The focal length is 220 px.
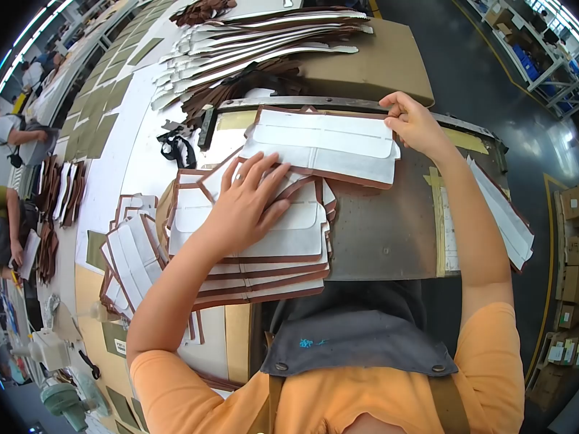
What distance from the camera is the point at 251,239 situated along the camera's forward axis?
0.27 m

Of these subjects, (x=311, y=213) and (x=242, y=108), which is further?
(x=242, y=108)

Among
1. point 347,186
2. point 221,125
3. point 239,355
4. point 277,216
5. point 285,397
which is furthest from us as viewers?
point 239,355

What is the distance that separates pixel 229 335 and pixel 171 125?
572mm

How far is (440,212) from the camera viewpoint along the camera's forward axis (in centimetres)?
30.7

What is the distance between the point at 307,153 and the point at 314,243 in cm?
12.9

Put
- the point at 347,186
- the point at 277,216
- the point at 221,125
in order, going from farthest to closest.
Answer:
the point at 221,125 → the point at 347,186 → the point at 277,216

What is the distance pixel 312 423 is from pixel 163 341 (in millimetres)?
203

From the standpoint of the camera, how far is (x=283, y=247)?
0.30 meters

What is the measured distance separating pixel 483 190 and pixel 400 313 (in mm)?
317

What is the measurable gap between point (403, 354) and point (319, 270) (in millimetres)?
160

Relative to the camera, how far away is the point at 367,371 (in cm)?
18.9

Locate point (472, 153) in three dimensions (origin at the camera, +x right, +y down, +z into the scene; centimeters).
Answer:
(36.3, -13.4, 32.0)

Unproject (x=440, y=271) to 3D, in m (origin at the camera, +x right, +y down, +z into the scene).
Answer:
(0.242, 0.087, 0.290)

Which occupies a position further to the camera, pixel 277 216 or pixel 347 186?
pixel 347 186

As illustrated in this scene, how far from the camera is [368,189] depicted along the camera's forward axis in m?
0.32

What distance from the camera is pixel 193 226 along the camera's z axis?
312 mm

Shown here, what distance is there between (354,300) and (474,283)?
27.7 centimetres

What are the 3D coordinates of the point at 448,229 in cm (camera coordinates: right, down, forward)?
(26.2, 1.9, 30.1)

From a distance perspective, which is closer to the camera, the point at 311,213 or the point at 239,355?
the point at 311,213

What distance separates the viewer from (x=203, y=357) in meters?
0.41

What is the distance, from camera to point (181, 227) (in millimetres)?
313

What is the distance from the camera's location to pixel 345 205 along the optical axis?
1.055 ft
